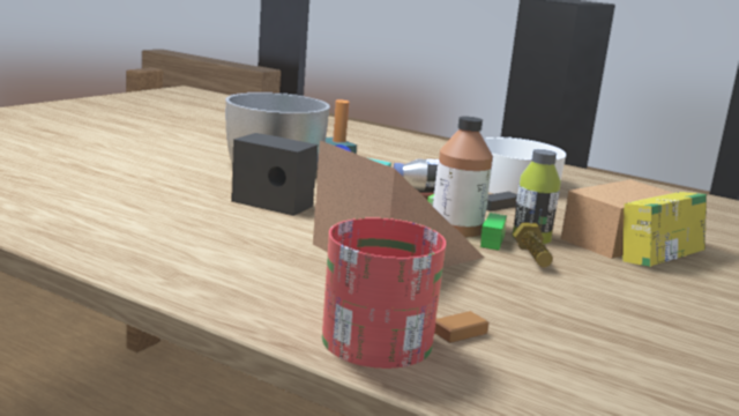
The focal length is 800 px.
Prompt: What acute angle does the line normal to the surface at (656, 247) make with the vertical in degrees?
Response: 79

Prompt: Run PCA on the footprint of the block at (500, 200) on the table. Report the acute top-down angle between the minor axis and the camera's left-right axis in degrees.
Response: 50

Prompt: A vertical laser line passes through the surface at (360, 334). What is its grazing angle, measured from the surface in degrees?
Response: 1

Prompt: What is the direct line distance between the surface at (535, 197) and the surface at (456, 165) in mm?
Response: 105

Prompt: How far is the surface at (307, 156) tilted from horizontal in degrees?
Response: 90

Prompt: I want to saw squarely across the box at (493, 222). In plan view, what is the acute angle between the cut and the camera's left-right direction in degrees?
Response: 14

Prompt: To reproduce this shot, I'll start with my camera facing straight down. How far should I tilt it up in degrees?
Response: 73

